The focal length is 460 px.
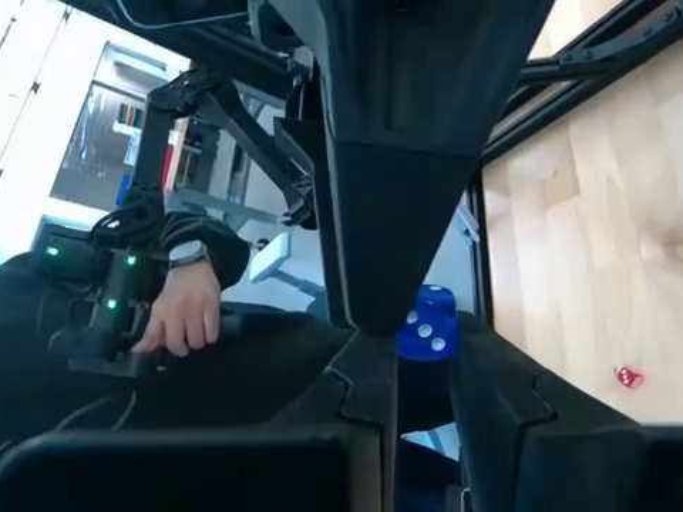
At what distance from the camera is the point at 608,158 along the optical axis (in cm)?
45.4

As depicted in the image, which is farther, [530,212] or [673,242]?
[530,212]

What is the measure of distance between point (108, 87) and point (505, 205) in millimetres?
5243

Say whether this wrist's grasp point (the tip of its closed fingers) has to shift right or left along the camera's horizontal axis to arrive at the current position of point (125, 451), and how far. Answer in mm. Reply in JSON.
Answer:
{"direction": "left", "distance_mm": 36}

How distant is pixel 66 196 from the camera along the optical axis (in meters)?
4.660

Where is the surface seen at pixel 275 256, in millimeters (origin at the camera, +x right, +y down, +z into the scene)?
(-213, 2, 1547)

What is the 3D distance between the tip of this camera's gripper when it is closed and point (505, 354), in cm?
3.0

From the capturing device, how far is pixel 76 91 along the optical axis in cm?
472.2

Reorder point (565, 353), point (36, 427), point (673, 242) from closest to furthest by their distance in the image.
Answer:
point (673, 242) → point (565, 353) → point (36, 427)

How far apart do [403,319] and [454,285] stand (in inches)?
21.42

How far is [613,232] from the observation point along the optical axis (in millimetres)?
429

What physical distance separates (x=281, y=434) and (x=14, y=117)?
5.523 metres

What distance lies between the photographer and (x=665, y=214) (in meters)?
0.389

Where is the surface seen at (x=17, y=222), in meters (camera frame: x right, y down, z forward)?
(-2.948, -0.307, 4.473)

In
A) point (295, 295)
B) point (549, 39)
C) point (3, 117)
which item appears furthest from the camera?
point (3, 117)

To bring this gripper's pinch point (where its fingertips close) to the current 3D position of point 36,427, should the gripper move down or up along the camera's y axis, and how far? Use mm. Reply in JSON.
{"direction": "down", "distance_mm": 154}

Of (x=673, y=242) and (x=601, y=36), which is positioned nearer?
(x=673, y=242)

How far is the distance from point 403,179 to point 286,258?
148.3 cm

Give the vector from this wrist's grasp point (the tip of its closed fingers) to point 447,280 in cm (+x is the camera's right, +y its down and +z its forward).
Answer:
(12.8, 1.6, 52.5)

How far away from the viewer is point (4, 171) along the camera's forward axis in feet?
14.602

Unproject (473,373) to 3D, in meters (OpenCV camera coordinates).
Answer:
(0.023, 0.021, 0.079)

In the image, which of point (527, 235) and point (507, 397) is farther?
point (527, 235)

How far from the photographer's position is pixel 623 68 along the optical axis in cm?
45.2

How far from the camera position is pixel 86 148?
15.580 ft

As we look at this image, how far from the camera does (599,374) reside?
409 mm

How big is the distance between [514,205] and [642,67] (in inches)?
7.76

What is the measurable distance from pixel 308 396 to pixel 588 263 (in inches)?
18.00
